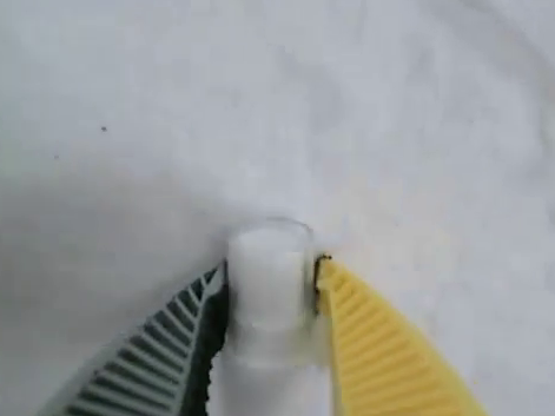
The camera sees point (395, 87) at a depth of 0.112 meters.
A straight line from point (395, 87) to point (319, 196) would be 0.029 meters long.
The estimated depth of point (422, 100) from the camera is 0.113 meters.
